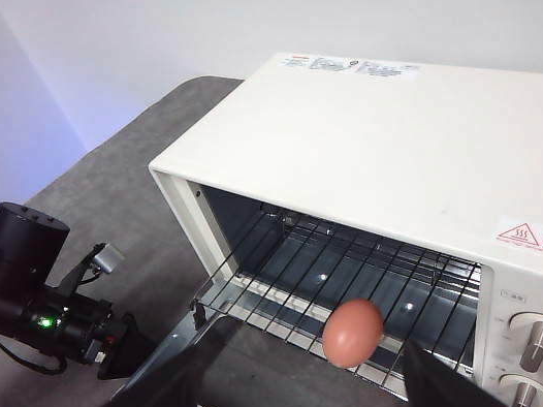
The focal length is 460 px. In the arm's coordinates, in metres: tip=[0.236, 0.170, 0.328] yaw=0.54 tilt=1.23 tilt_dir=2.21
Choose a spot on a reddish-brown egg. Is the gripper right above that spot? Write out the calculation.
Reddish-brown egg: pixel (353, 333)
Where the gripper would land: below the picture
Gap right in the picture ~ -0.009 m
Gap up in the picture ~ 0.162 m
Picture right, in the arm's axes = (cos(yaw), sin(yaw)) = (cos(0.54), sin(0.54)) = (0.858, 0.514)
Picture up, in the arm's axes = (-sin(yaw), cos(yaw)) = (-0.514, 0.858)
Move = gap right * picture right + gap up * picture up = -0.009 * (0.858, 0.514) + 0.162 * (-0.514, 0.858) = (-0.091, 0.134) m
Target = tip + move = (0.236, 0.170) + (-0.091, 0.134) = (0.145, 0.304) m
Length of the move = sqrt((-0.091)**2 + 0.134**2) = 0.162 m
Lined up (within 0.02 m)? 0.162 >= 0.02, so no
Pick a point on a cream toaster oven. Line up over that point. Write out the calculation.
Cream toaster oven: pixel (396, 134)
Where the gripper would land: below the picture
Gap right in the picture ~ 0.053 m
Gap up in the picture ~ 0.253 m
Picture right, in the arm's axes = (cos(yaw), sin(yaw)) = (cos(0.54), sin(0.54)) = (0.858, 0.514)
Picture up, in the arm's axes = (-sin(yaw), cos(yaw)) = (-0.514, 0.858)
Move = gap right * picture right + gap up * picture up = 0.053 * (0.858, 0.514) + 0.253 * (-0.514, 0.858) = (-0.085, 0.244) m
Target = tip + move = (0.236, 0.170) + (-0.085, 0.244) = (0.151, 0.414) m
Length of the move = sqrt((-0.085)**2 + 0.244**2) = 0.258 m
Lined up before the move (within 0.02 m)? 0.258 >= 0.02, so no
